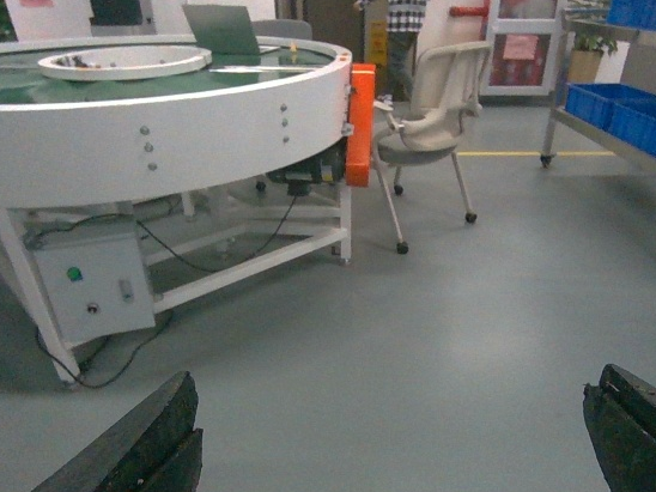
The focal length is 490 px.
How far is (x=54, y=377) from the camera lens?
155.3 centimetres

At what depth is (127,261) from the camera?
1389mm

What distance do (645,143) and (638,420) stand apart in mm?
2599

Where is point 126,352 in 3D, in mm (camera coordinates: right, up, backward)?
(-674, -360, -1648)

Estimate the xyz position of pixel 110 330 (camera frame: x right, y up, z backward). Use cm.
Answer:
(-64.3, -25.5, -146.4)

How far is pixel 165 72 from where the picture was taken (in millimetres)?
1685

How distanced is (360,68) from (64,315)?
1.248m

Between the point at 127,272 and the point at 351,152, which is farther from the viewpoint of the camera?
the point at 351,152

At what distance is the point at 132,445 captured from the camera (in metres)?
0.077

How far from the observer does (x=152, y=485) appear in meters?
0.082

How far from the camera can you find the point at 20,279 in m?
1.316

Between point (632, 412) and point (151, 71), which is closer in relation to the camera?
point (632, 412)

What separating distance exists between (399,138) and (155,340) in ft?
4.148

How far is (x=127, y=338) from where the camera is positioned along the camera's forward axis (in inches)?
67.73

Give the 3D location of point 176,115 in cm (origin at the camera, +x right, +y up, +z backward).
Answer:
(-36.3, 31.4, -120.4)

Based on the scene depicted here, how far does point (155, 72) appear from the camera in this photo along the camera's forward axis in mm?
1660

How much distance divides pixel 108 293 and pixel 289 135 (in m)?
0.686

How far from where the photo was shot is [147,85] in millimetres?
1550

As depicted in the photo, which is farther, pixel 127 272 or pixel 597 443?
pixel 127 272

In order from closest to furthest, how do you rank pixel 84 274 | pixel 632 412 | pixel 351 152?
pixel 632 412 < pixel 84 274 < pixel 351 152

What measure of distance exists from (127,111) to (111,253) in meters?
0.409

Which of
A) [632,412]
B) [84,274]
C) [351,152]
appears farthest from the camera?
[351,152]

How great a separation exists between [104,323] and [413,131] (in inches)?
52.51
